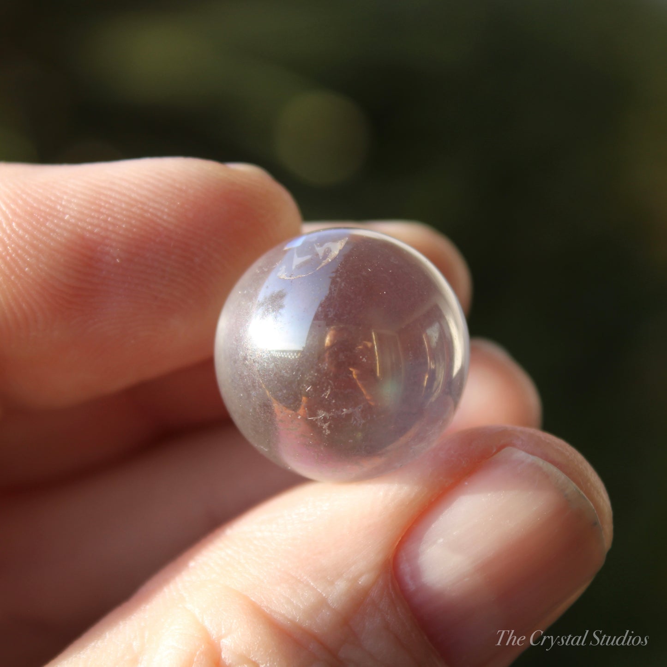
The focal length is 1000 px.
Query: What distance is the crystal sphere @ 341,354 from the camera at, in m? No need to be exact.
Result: ~0.08 m
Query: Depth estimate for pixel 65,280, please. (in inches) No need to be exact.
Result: ~4 in
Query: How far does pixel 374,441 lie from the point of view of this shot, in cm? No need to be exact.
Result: ~8 cm
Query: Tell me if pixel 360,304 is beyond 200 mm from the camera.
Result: No
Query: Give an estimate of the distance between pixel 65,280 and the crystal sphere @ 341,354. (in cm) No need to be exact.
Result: ~3 cm
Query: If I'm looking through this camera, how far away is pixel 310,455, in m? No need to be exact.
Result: ~0.08 m
